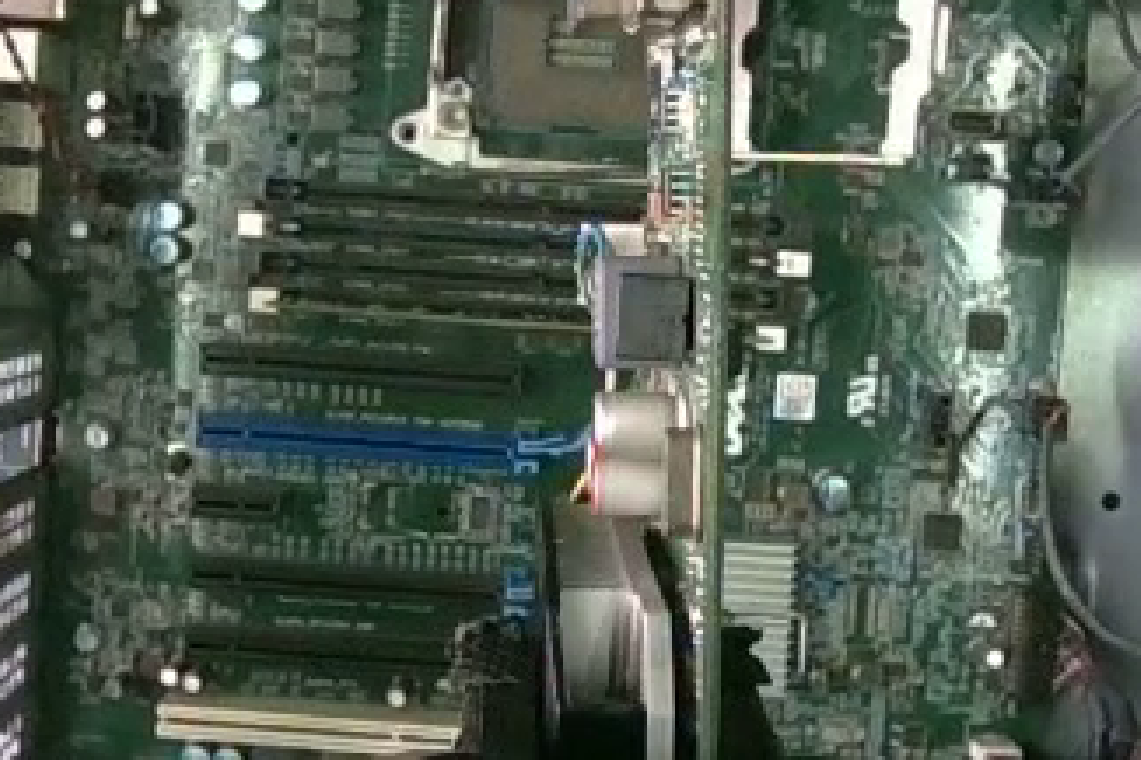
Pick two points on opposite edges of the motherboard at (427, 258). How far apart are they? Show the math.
Actual size ≈ 29.5 cm
Edges: (26, 250), (1062, 272)
Size in pixels = sqrt((1062 - 26)^2 + (272 - 250)^2) = 1036 px
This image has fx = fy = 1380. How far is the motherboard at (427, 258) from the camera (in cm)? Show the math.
Depth = focal length * actual size / size in pixels = 1380 * 29.5 / 1036 = 39.3 cm
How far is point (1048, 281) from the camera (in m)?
0.394
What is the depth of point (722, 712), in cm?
12.5
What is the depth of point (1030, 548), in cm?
39.6
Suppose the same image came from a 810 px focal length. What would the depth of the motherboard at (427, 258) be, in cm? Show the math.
Depth = focal length * actual size / size in pixels = 810 * 29.5 / 1036 = 23.1 cm
